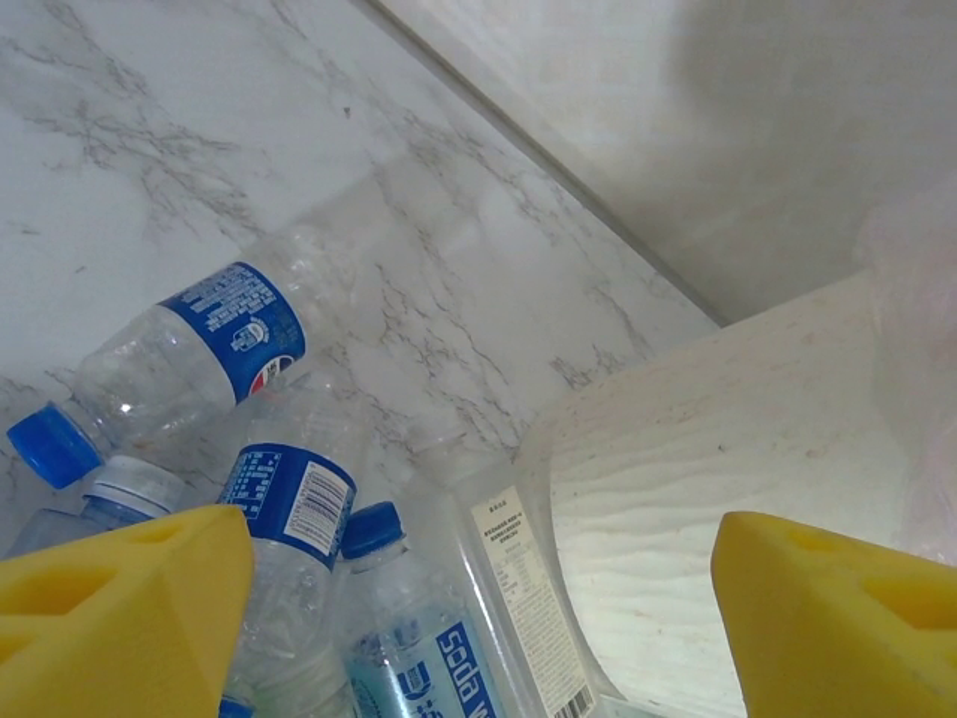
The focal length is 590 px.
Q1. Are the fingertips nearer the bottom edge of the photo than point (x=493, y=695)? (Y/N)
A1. N

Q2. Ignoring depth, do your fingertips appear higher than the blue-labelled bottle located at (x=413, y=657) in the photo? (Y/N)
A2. Y

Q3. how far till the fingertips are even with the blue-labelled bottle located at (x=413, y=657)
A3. 9.3 cm

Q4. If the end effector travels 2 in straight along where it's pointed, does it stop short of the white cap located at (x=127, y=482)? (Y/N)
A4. Y

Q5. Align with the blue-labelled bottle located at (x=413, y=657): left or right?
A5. Left

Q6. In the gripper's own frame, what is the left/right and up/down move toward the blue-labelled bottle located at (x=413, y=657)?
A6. Left: 3.1 cm, then down: 17.5 cm

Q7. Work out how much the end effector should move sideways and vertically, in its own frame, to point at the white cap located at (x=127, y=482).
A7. Left: 13.8 cm, then down: 8.1 cm

